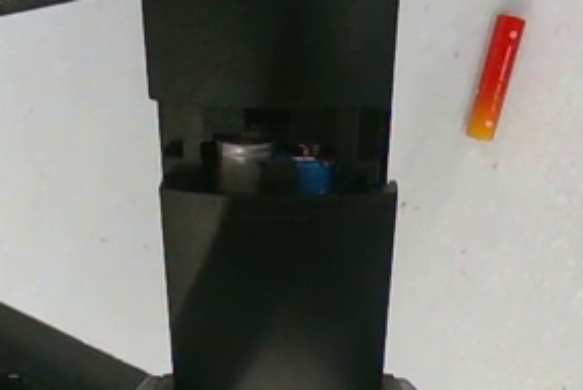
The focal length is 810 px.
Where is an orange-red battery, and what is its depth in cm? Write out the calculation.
Pixel: (509, 31)
Edge pixels: (479, 139), (512, 18)
Apparent size = sqrt((512 - 479)^2 + (139 - 18)^2) = 125 px
True size: about 4.3 cm
Distance from the camera = focal length * true size / apparent size = 810 * 4.3 / 125 = 27.9 cm
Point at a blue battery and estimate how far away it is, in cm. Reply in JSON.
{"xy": [312, 172], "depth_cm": 12.7}
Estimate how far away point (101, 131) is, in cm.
31.5
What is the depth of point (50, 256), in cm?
33.1
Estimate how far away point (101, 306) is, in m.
0.332
